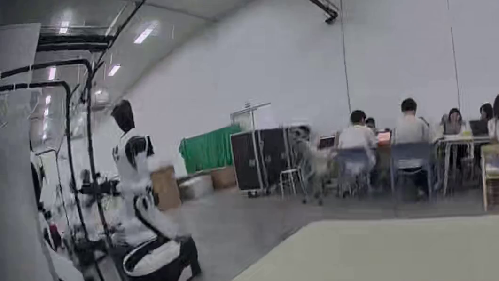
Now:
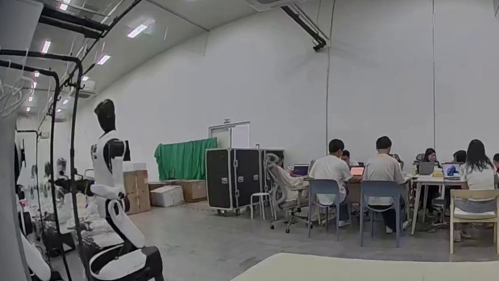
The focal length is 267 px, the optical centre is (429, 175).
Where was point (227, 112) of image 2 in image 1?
[246, 97]
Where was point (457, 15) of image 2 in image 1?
out of view
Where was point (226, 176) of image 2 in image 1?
[253, 158]
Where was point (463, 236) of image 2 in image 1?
[495, 193]
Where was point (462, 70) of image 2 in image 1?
[480, 27]
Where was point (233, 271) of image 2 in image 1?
[269, 248]
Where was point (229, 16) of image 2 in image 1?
[235, 4]
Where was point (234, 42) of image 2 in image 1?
[244, 27]
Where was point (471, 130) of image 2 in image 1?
[495, 87]
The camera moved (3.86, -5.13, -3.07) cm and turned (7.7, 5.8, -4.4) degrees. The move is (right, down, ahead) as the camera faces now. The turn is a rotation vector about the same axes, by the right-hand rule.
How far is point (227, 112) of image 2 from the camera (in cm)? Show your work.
In image 1: (246, 97)
Lens distortion: too large to triangulate
Depth ≈ 621.0 cm
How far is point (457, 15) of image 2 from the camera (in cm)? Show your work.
In image 1: out of view, so can't triangulate
Depth ≈ 591.5 cm
